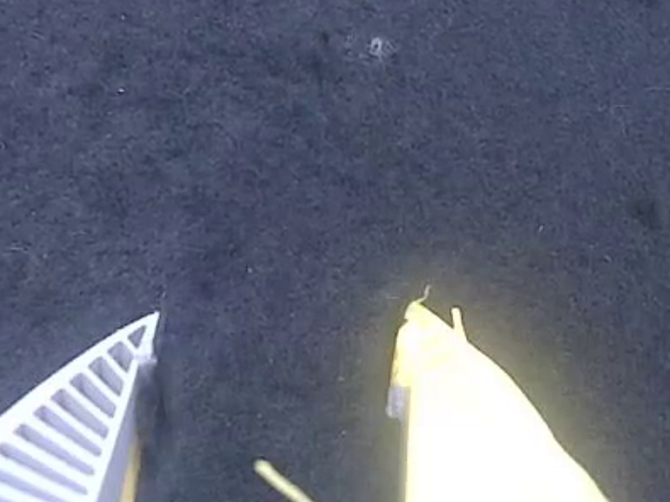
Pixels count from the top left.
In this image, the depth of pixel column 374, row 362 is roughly 199 millimeters.
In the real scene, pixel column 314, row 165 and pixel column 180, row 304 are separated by 59 millimeters, point to point.
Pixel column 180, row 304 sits 186 millimeters from the camera.
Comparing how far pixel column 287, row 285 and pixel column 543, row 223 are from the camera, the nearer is pixel column 287, row 285.
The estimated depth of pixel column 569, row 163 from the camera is 257 millimeters.
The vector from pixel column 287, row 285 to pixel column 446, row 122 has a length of 82 millimeters.
